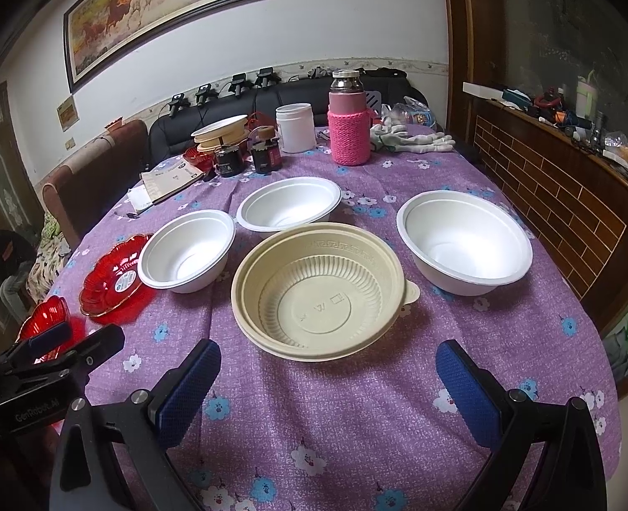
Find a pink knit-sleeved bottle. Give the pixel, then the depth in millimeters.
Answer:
(348, 120), 409 millimeters

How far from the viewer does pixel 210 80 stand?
4.556ft

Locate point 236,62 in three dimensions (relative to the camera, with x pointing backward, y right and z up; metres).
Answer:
(-1.325, -0.536, 1.297)

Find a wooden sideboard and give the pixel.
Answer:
(572,178)

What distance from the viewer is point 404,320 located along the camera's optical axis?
221mm

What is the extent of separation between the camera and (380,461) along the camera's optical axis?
134 mm

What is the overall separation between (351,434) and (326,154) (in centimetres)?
51.7

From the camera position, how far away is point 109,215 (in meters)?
0.500

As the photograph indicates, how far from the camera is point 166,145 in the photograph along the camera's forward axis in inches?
56.12

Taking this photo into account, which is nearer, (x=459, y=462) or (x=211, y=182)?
(x=459, y=462)

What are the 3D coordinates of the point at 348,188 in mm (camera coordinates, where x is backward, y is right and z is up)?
(-405, 54, 108)

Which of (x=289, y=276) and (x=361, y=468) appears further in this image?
(x=289, y=276)

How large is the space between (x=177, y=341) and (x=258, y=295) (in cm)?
10.4

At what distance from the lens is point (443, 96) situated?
4.727ft

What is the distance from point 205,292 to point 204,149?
1.438 feet

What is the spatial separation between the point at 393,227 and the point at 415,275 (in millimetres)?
85

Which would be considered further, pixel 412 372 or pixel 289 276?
pixel 289 276

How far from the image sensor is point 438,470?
118mm

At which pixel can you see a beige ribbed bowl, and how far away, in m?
(318, 289), 0.262 m

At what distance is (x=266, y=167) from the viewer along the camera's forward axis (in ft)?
1.602
